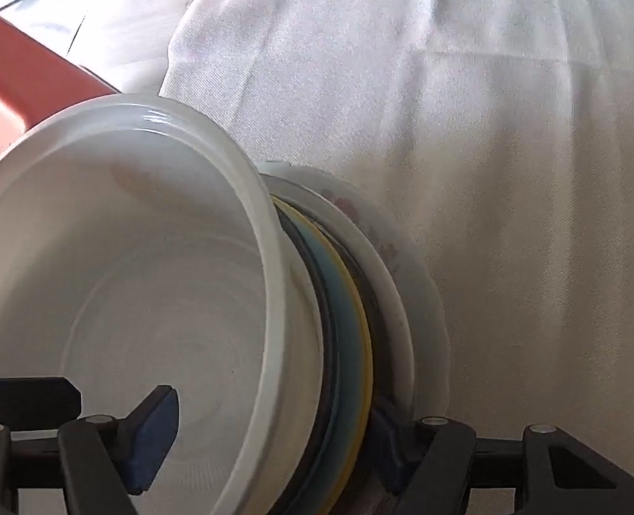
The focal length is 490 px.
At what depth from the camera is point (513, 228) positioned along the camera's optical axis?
222 millimetres

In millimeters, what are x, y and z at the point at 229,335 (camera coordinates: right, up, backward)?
(-27, -24, -149)

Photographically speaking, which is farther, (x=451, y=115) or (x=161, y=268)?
(x=451, y=115)

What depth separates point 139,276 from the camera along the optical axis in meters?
0.154

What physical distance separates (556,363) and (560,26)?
18.9cm

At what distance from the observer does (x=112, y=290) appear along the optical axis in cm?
15.5

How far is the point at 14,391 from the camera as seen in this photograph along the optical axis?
11.5cm

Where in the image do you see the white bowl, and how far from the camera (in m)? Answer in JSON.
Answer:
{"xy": [139, 310], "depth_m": 0.155}

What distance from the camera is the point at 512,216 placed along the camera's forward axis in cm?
22.4

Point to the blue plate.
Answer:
(347,335)

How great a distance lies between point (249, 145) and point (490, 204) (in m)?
0.141

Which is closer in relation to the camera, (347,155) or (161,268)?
(161,268)

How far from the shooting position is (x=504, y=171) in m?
0.231

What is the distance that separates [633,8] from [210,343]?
30.2cm

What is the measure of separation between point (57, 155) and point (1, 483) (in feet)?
0.330

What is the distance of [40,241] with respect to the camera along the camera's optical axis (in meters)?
0.141

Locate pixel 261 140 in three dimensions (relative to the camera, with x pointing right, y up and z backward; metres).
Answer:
(-0.031, 0.068, -0.282)

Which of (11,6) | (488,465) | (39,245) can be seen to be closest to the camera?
(488,465)

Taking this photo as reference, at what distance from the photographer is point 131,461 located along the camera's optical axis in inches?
3.34
